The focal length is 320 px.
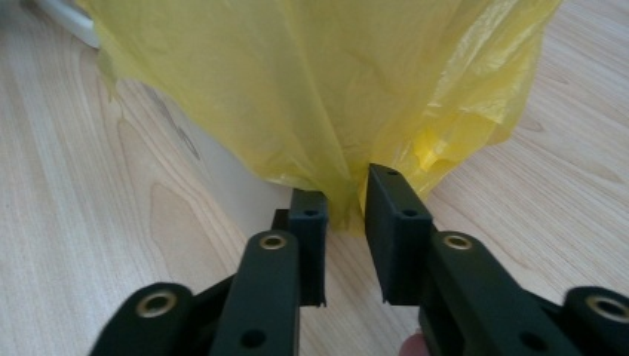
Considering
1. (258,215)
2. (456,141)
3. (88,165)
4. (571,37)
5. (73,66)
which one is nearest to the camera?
(456,141)

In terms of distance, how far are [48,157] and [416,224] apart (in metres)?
0.207

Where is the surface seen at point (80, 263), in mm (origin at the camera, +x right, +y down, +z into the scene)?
(-108, 40, 148)

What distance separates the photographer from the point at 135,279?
0.476 feet

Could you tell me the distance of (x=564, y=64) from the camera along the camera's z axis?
25.7 centimetres

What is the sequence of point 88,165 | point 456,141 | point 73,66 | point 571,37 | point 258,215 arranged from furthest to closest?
point 571,37 → point 73,66 → point 88,165 → point 258,215 → point 456,141

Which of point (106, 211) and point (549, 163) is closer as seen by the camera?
point (106, 211)

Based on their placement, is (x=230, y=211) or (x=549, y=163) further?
(x=549, y=163)

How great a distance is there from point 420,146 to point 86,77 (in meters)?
0.229

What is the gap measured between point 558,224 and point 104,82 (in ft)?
0.934

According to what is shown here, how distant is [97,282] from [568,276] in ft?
0.723

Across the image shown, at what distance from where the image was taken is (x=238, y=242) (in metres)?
0.157

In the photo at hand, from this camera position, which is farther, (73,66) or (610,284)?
(73,66)

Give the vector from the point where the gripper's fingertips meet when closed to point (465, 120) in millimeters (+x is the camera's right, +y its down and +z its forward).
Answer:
(51, -29, 15)

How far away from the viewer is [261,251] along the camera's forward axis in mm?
69

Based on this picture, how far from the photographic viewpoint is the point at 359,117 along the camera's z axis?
0.096 m

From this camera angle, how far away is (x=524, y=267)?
156 mm

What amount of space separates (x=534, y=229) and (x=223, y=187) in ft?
0.544

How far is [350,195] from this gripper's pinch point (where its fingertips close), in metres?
0.004

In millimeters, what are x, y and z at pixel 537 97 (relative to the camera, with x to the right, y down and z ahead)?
(161, -58, 231)

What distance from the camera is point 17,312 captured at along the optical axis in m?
0.135

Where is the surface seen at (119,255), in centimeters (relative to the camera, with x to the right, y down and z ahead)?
(-9.2, 3.7, 15.1)

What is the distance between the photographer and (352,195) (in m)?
0.113

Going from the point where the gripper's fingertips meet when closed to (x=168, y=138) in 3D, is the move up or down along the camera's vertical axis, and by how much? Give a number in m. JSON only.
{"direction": "up", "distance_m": 0.030}

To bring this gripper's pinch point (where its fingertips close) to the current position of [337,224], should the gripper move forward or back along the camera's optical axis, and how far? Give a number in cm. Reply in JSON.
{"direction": "forward", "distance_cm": 2.2}

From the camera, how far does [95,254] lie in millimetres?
151
